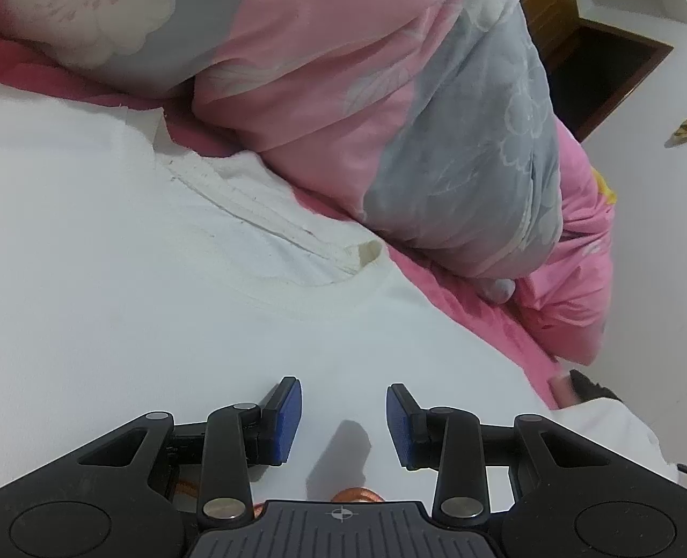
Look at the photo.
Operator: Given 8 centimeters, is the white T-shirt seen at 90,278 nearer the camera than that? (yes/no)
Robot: No.
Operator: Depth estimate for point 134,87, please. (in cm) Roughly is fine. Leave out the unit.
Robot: 19
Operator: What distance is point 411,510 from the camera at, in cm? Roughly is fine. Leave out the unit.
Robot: 6
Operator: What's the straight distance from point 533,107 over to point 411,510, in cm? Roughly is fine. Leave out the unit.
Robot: 37
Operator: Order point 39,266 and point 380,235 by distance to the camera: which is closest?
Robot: point 39,266
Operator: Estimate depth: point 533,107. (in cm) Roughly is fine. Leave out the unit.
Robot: 33
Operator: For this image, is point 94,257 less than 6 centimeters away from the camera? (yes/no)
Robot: No.
